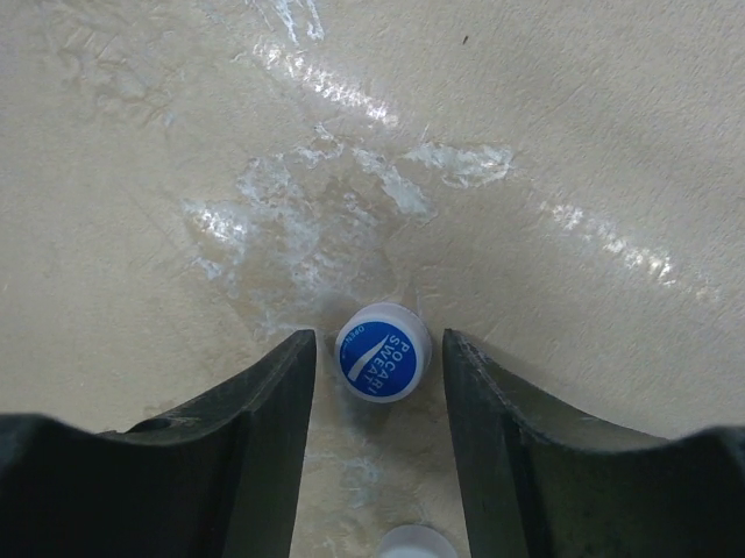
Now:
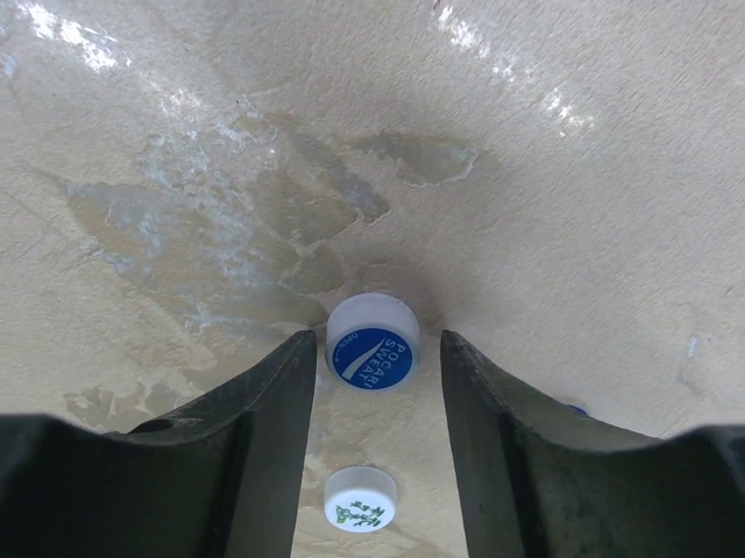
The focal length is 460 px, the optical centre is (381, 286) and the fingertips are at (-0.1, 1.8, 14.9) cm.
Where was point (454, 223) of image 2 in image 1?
[498, 222]
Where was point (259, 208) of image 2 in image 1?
[325, 215]
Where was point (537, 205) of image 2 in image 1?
[577, 199]
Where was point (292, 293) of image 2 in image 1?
[349, 298]
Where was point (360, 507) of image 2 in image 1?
out of view
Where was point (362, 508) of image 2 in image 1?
out of view
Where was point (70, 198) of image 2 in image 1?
[185, 214]
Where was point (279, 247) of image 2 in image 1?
[340, 251]
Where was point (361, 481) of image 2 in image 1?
[413, 539]
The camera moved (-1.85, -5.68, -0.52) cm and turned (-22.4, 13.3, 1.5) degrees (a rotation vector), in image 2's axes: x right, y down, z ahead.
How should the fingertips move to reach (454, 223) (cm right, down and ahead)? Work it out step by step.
In image 1: (498, 222)
Lens distortion: small
Without the rotation = (498, 222) rotated by (22.4, -13.3, -1.5) degrees = (392, 20)
Shift in y = 20 - 223 = -203 px
Pixels from centre = 20 - 286 = -266 px
Depth = (focal length · move down - pixels from centre · move ahead) / shift = (460 · (-5.68) - (-266) · (-0.52)) / (-203) = (-2612.8 - 138.32) / (-203) = -2751.12 / (-203) = 13.6 cm
Right of the camera = (x - centre x) · depth / focal length = (454 - 381) · 13.6 / 460 = 2.2 cm
Down from the camera = (y - centre y) · depth / focal length = (223 - 286) · 13.6 / 460 = -1.9 cm
From the fingertips = (right, down, depth) - fingertips = (2.2, -1.9, 13.6) - (-0.1, 1.8, 14.9) = (2.3, -3.7, -1.3) cm
Between the fingers? no
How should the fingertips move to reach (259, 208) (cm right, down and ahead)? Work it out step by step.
In image 1: (325, 215)
Lens distortion: small
Without the rotation = (325, 215) rotated by (22.4, -13.3, -1.5) degrees = (186, -2)
Shift in y = -2 - 208 = -210 px
Pixels from centre = -2 - 286 = -288 px
Depth = (focal length · move down - pixels from centre · move ahead) / shift = (460 · (-5.68) - (-288) · (-0.52)) / (-210) = (-2612.8 - 149.76) / (-210) = -2762.56 / (-210) = 13.2 cm
Right of the camera = (x - centre x) · depth / focal length = (259 - 381) · 13.2 / 460 = -3.5 cm
Down from the camera = (y - centre y) · depth / focal length = (208 - 286) · 13.2 / 460 = -2.2 cm
From the fingertips = (right, down, depth) - fingertips = (-3.5, -2.2, 13.2) - (-0.1, 1.8, 14.9) = (-3.4, -4.0, -1.7) cm
Between the fingers? no
